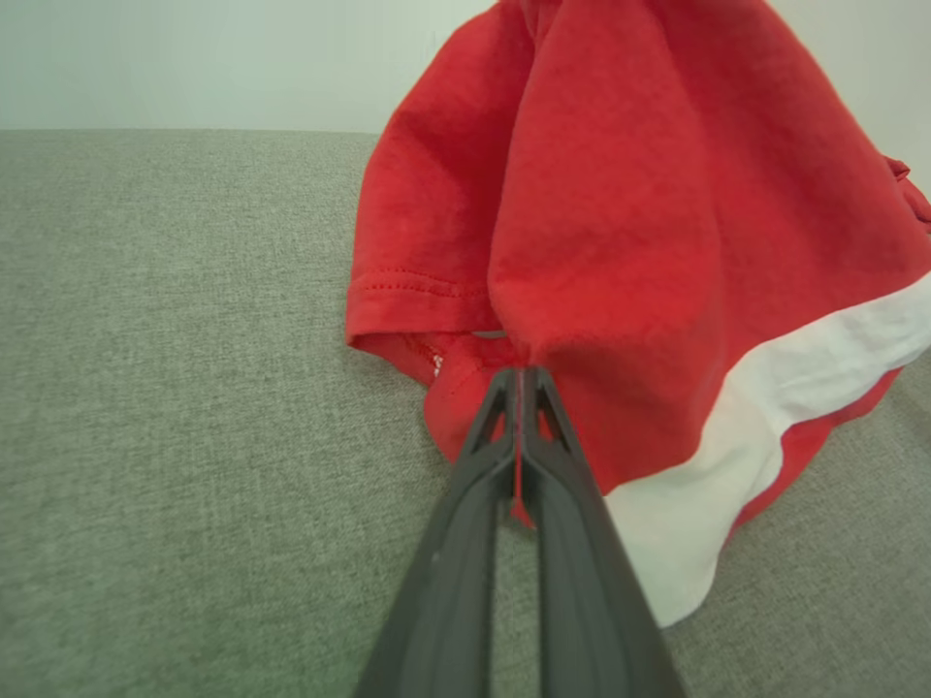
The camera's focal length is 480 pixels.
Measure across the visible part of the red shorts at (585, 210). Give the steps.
Physical size: about 18.8 cm
Opposite edges: (426, 70), (833, 429)
Size in the image = sqrt((833 - 426)^2 + (429 - 70)^2) = 543 px
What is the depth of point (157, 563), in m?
0.107
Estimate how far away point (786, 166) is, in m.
0.139
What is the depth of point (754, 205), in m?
0.145
